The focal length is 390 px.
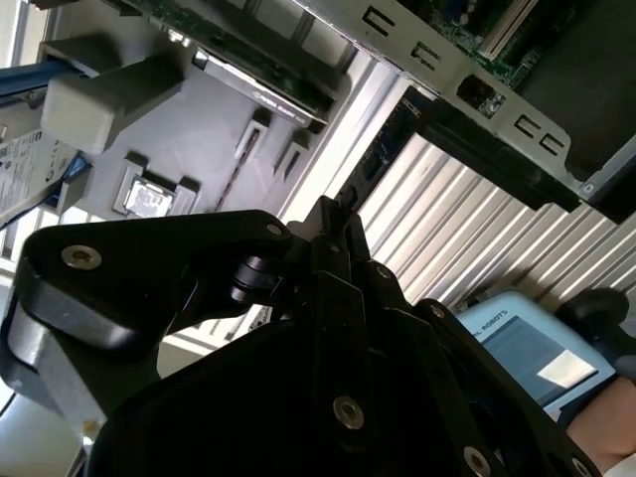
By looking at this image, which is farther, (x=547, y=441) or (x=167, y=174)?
(x=167, y=174)

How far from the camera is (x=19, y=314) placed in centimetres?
6.9

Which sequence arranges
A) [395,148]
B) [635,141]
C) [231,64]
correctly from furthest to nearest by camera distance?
[231,64] > [635,141] > [395,148]

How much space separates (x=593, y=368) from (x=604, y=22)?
372 millimetres

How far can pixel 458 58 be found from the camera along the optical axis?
148mm

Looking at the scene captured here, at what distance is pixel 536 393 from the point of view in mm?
472

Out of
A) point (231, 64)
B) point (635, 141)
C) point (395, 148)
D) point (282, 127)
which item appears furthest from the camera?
point (282, 127)

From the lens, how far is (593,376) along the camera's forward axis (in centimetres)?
45.8

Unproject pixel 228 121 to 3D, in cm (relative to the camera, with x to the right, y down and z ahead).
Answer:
(-7.2, -9.4, 31.8)

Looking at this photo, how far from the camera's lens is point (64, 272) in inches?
2.64

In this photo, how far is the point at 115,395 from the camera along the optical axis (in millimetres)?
62

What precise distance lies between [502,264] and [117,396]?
411mm

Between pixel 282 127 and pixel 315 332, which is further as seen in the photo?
pixel 282 127

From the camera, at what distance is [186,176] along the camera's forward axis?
0.34 m

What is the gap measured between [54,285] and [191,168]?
0.29m

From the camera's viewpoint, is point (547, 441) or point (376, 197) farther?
point (376, 197)

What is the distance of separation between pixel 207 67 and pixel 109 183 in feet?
0.55

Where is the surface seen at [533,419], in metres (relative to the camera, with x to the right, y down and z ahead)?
(0.048, 0.040, 0.086)

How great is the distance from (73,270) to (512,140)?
0.17 meters

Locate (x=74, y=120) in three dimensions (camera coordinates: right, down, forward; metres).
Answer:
(-0.113, -0.054, 0.181)

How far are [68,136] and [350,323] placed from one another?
174 millimetres

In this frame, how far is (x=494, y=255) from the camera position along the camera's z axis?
1.313 feet

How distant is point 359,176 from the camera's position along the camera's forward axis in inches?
5.87
